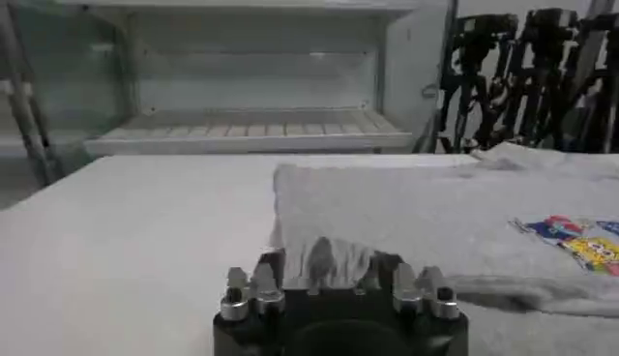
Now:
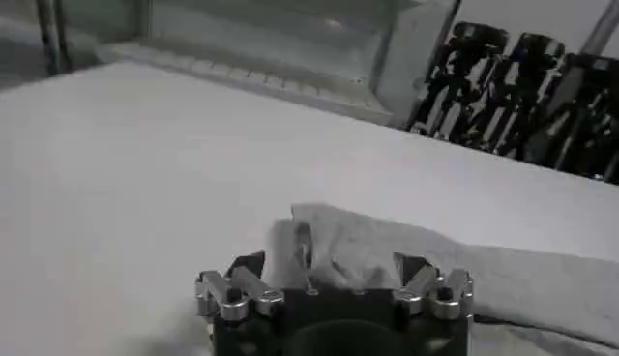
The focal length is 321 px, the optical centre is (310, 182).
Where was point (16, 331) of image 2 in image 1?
out of view
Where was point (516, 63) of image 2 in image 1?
[529, 44]
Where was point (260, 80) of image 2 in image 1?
[260, 133]
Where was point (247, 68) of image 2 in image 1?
[244, 123]
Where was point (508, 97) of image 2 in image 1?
[528, 81]
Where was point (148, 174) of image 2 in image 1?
[127, 334]
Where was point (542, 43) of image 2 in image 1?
[554, 16]
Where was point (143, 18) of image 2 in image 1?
[131, 100]
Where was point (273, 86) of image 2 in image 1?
[274, 136]
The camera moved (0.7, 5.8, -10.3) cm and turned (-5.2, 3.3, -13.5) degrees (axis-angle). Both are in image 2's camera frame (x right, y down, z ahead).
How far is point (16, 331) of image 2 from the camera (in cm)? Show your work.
In image 1: out of view, so can't triangulate
Estimated depth: about 16.7 cm
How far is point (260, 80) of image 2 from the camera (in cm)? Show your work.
In image 1: (260, 133)
Lens distortion: small
Corrected for the turn = (260, 133) rotated by (5.2, -3.3, 13.5) degrees = (257, 89)
Disparity in y = 89 - 80 = 9 px, too small to triangulate
Estimated depth: about 101.7 cm
